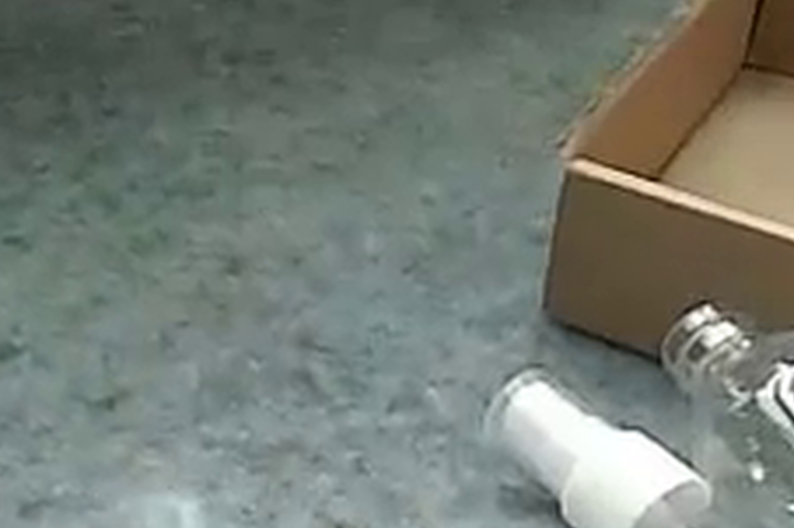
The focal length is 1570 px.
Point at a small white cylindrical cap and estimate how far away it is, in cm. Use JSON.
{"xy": [624, 487], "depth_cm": 28.4}
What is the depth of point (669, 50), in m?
0.381
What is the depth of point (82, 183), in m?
0.391
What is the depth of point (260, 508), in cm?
30.2
